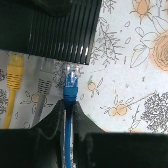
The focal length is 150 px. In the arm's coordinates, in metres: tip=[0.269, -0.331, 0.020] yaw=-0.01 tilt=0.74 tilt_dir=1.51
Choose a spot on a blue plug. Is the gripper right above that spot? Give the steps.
Blue plug: pixel (72, 79)
Spot straight below the gripper: (67, 102)
Offset right in the picture ≈ 0.003 m
Offset up in the picture ≈ 0.027 m
Picture right, in the arm's axes = (cos(yaw), sin(yaw)) = (cos(-0.01), sin(-0.01)) = (1.000, -0.010)
Picture up, in the arm's axes = (-sin(yaw), cos(yaw)) = (0.010, 1.000)
Move = offset right · picture right + offset up · picture up = 0.003 · (1.000, -0.010) + 0.027 · (0.010, 1.000) = (0.003, 0.027) m
Target = tip + move = (0.269, -0.331) + (0.003, 0.027) = (0.272, -0.304) m
Distance to move = √(0.003² + 0.027²) = 0.027 m
Lined up (within 0.02 m)? 0.027 ≥ 0.02, so no
